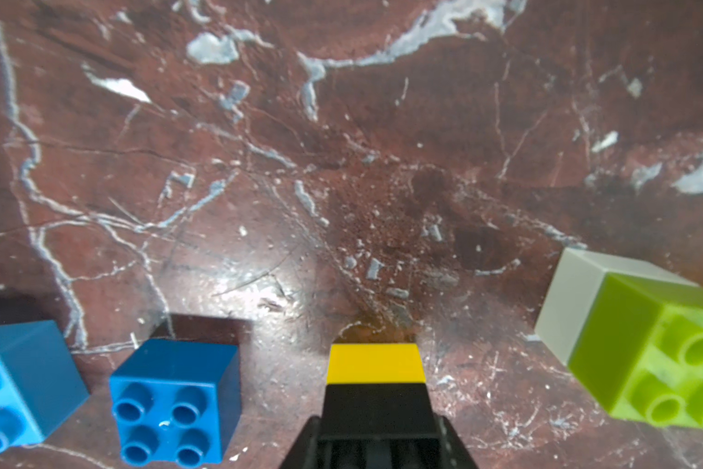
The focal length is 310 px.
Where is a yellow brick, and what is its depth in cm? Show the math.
Position in the image: (374, 362)
Edge pixels: (328, 364), (422, 363)
Size in pixels = sqrt((422 - 328)**2 + (364 - 363)**2) = 94 px
Real size ~ 3.1 cm
Depth = focal length * real size / size in pixels = 310 * 3.1 / 94 = 10.2 cm
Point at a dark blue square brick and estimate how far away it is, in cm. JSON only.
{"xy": [175, 398], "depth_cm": 9.6}
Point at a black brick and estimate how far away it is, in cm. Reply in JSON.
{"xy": [377, 460], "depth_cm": 8.1}
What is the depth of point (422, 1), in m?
0.083
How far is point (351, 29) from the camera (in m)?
0.084
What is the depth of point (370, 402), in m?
0.090
